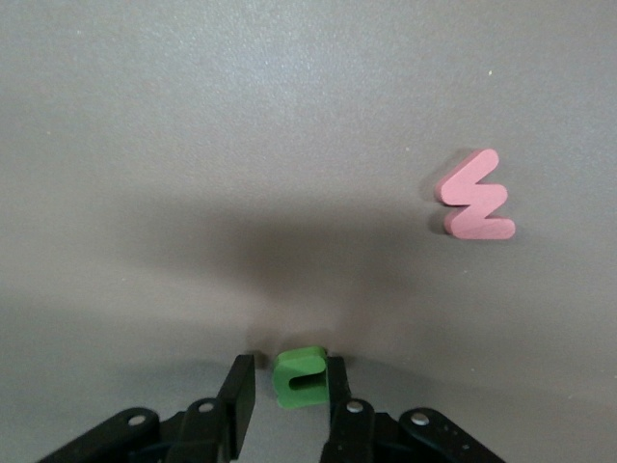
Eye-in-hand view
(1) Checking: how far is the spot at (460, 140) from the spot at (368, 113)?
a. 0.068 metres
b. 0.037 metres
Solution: b.
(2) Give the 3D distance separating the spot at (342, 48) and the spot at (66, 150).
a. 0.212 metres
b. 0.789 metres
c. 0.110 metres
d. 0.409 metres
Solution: c.
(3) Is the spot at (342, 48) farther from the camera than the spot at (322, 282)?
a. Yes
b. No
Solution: b.
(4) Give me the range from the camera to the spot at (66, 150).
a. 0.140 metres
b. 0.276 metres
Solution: a.
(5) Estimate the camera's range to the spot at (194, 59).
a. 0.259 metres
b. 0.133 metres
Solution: b.
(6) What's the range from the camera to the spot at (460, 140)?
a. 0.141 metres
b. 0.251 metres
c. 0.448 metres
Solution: a.
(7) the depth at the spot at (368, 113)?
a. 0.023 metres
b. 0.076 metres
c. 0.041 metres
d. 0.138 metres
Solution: d.
